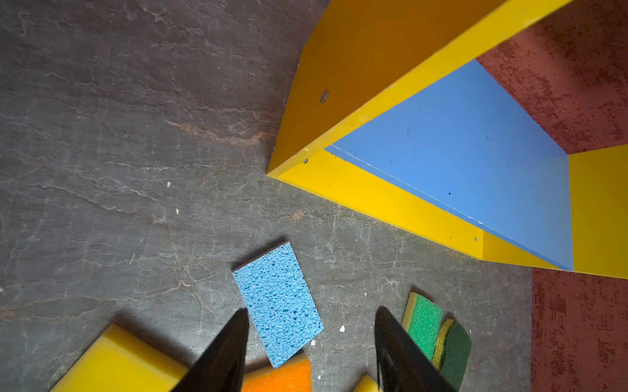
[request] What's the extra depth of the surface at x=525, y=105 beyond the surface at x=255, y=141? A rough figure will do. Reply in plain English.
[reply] Behind the surface at x=255, y=141, at a greater camera distance, sits the surface at x=525, y=105, by 19 cm.
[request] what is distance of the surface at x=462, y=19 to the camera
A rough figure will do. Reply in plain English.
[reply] The surface at x=462, y=19 sits 8 cm from the camera.
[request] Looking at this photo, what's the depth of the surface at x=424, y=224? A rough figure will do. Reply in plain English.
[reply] Looking through the camera, the surface at x=424, y=224 is about 41 cm away.
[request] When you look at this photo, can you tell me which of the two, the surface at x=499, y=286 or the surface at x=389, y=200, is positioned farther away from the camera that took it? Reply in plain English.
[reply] For the surface at x=499, y=286 versus the surface at x=389, y=200, the deeper object is the surface at x=499, y=286.
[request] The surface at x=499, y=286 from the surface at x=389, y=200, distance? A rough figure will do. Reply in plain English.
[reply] Straight-line distance, the surface at x=499, y=286 to the surface at x=389, y=200: 40 cm.
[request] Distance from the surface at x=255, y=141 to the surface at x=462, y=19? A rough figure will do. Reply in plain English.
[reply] The distance from the surface at x=462, y=19 to the surface at x=255, y=141 is 25 cm.
